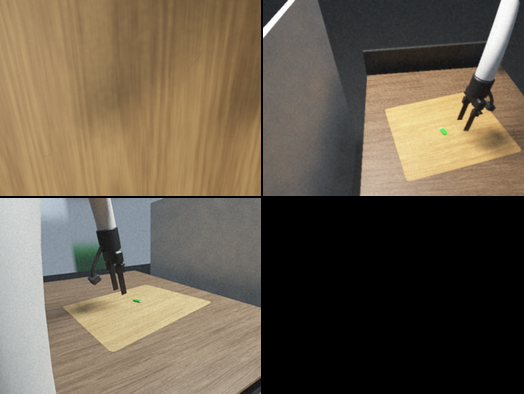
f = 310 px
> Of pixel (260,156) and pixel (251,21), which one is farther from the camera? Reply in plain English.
I'd go with pixel (260,156).
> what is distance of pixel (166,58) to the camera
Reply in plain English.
0.126 metres, roughly.
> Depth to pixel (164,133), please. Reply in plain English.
Close to 0.147 metres.
